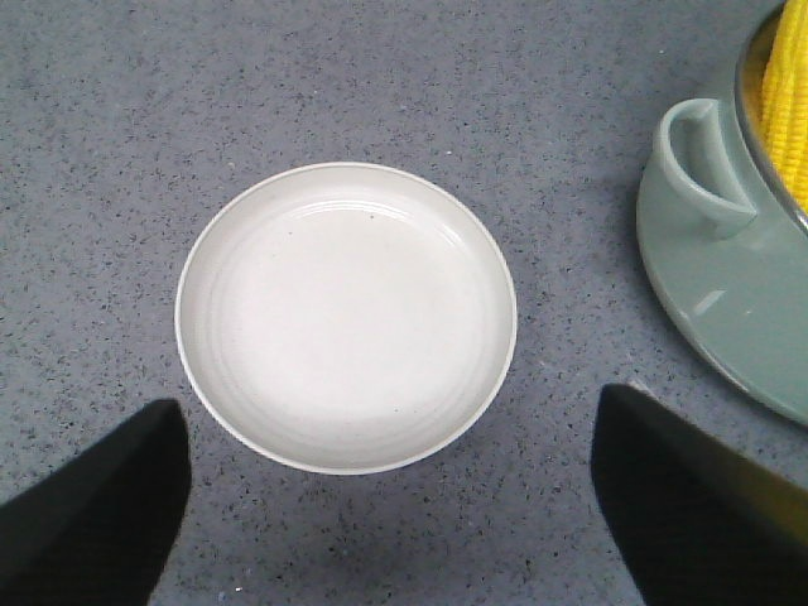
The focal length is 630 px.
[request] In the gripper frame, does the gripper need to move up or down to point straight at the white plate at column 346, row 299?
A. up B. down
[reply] B
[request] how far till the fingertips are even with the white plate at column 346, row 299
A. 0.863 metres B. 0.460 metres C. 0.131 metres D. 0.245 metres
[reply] D
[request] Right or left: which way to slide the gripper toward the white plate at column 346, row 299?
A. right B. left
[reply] B
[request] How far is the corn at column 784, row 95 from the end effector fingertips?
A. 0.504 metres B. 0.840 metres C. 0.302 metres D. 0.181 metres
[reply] C
